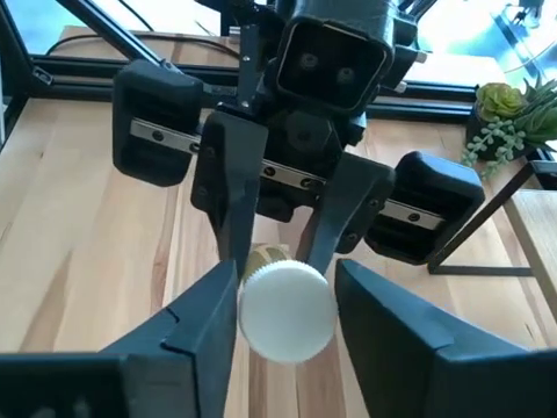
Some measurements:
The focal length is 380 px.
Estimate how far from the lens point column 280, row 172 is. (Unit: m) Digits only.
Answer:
0.194
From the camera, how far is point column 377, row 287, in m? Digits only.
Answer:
0.086
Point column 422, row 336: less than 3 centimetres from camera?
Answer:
No
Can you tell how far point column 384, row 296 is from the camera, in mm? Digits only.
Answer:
81
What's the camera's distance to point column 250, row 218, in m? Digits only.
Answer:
0.164
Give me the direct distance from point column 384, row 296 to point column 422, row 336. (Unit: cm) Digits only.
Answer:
1.7
